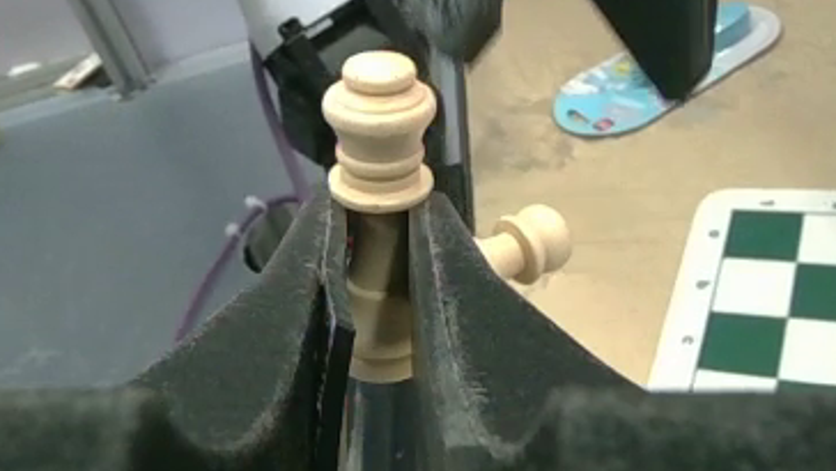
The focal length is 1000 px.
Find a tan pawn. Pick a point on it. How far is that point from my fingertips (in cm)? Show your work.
Where the fingertips would meet: at (379, 208), depth ~ 15.0 cm
Tan pawn: at (382, 106), depth ~ 13.3 cm
Ahead = object depth - fingertip depth = 13.3 - 15.0 = -1.7 cm
Right of the fingertips ~ 0.1 cm
Down from the fingertips ~ -1.5 cm
Distance = sqrt(ahead**2 + right**2 + down**2) = sqrt((-1.7)**2 + 0.1**2 + (-1.5)**2) = 2.3 cm
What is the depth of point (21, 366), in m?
0.633
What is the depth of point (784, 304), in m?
0.483
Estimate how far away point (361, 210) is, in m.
0.137
